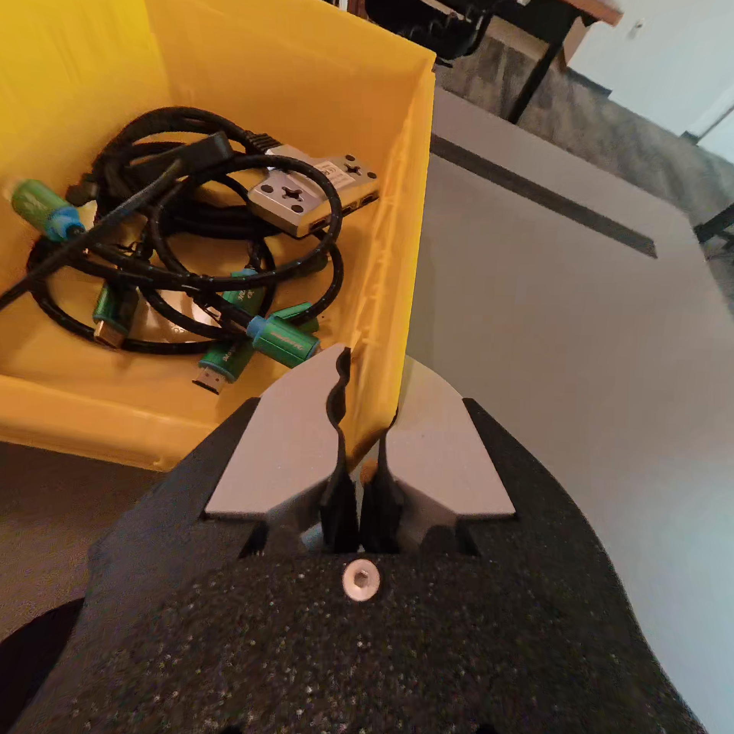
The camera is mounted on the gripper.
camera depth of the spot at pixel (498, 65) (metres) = 2.85
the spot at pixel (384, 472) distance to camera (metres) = 0.07
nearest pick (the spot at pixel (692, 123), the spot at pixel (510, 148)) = spot at pixel (510, 148)
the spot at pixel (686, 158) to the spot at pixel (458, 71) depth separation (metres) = 0.53
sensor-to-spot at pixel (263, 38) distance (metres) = 0.22
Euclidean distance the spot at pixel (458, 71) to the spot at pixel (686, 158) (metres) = 2.49
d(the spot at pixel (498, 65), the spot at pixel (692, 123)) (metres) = 2.26
